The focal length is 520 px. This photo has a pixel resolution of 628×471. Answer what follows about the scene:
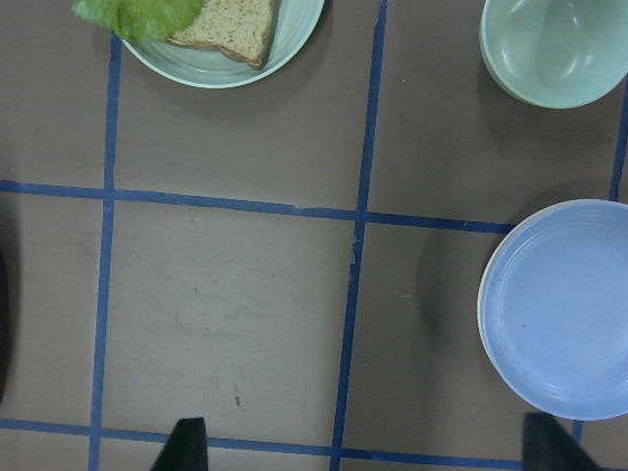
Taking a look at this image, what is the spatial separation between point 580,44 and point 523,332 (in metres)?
0.274

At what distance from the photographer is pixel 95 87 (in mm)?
490

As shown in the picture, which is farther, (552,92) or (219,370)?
(219,370)

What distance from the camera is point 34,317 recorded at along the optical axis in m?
0.509

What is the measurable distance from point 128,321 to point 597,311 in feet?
1.503

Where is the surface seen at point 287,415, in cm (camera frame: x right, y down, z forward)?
(-2.7, 18.0, 51.7)

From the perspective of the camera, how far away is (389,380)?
20.29 inches

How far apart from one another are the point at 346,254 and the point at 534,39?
265mm

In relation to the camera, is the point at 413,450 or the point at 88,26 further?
the point at 413,450

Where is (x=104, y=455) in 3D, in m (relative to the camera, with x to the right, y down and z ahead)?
(-0.210, 0.222, 0.522)

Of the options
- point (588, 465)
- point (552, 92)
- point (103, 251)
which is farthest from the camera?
point (103, 251)

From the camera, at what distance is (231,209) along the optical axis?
0.500 metres

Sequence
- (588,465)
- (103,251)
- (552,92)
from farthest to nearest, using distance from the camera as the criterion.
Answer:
(103,251)
(552,92)
(588,465)

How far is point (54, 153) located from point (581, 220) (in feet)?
1.640

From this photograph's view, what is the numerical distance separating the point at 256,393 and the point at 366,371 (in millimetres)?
111

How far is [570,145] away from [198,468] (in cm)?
47.6

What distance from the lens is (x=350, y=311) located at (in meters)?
0.509

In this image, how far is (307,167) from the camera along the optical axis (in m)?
0.497

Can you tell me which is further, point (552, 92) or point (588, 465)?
point (552, 92)

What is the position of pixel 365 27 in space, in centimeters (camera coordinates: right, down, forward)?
(4.8, -19.4, 48.6)

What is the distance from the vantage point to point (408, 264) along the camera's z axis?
50.5cm

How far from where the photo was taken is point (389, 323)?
0.510 metres

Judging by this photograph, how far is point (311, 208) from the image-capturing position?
50.0 cm
